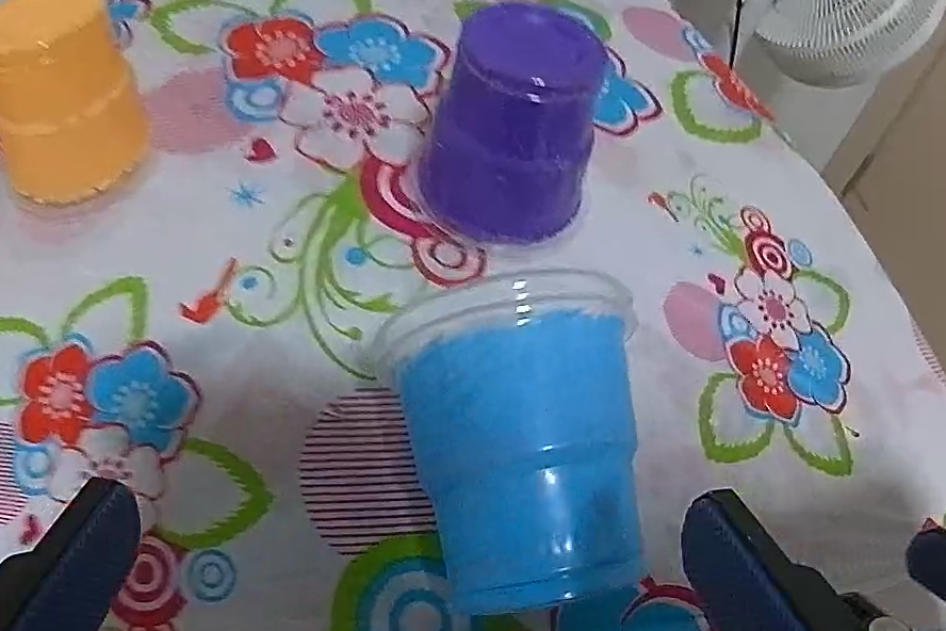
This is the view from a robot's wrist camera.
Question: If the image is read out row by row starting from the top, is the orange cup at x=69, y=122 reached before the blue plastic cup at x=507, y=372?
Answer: Yes.

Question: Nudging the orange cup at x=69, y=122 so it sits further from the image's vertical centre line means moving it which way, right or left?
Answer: Left.

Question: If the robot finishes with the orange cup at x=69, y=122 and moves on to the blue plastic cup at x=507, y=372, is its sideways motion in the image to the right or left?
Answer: Right.

